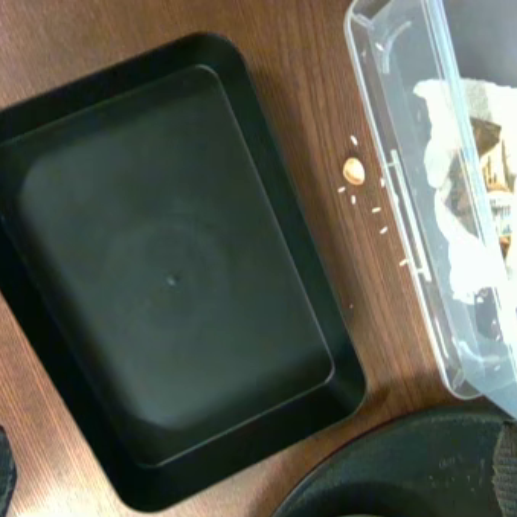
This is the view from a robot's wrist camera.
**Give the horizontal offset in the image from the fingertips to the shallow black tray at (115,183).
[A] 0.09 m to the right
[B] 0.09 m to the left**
B

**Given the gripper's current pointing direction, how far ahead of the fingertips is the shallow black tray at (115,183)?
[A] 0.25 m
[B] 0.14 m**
A

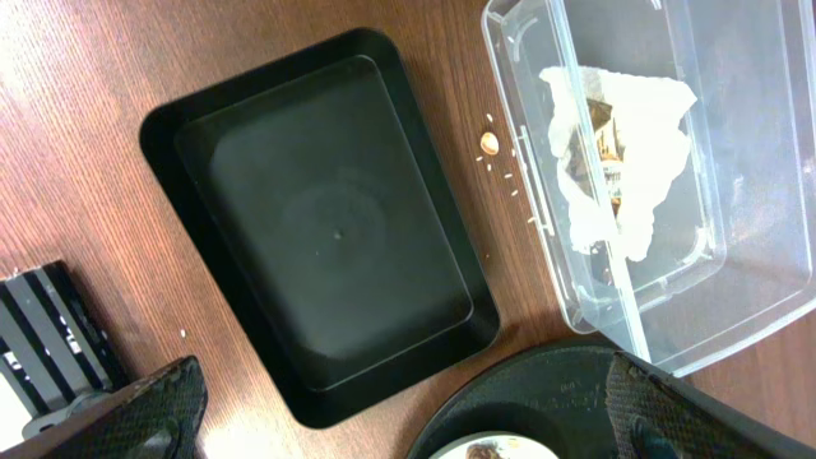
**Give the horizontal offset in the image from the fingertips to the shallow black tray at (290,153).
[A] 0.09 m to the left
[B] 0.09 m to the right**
A

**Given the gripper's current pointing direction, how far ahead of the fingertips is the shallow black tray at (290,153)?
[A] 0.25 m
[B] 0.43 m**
A

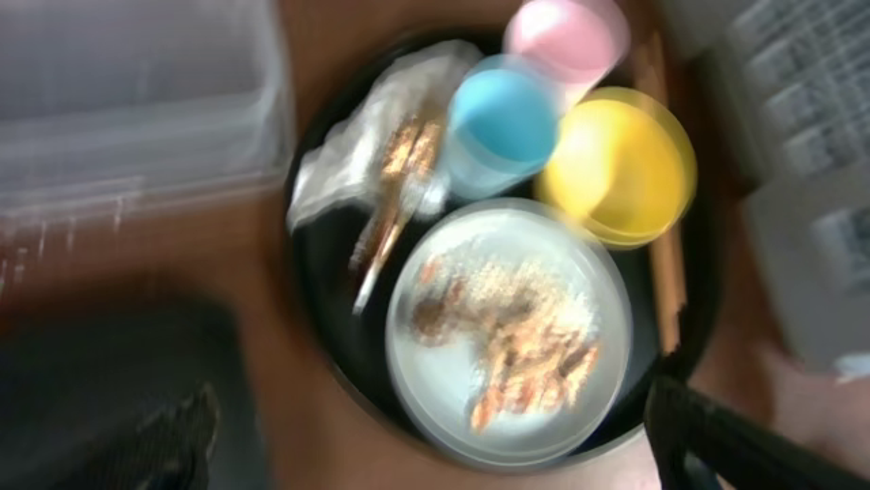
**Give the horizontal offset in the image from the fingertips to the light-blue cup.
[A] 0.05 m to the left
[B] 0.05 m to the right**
B

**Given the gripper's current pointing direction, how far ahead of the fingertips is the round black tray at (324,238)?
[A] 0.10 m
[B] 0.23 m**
B

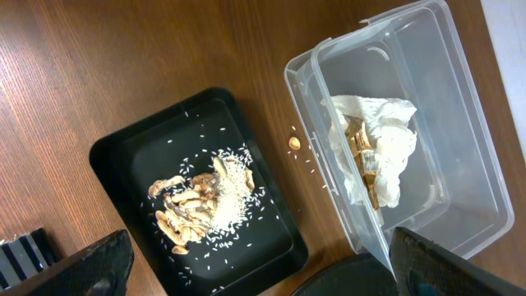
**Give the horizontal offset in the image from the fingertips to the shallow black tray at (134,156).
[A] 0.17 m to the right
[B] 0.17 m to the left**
B

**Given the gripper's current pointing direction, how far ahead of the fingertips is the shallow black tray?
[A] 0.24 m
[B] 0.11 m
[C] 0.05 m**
A

